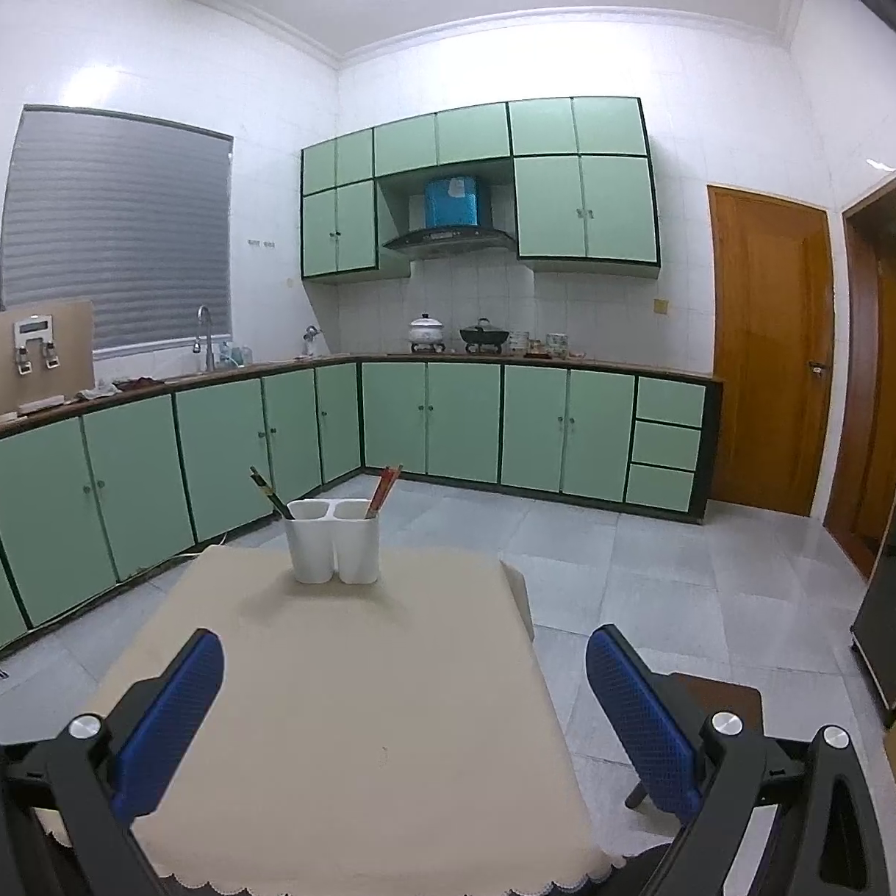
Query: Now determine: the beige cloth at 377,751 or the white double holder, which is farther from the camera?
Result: white double holder
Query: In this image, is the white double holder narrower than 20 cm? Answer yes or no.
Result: Yes
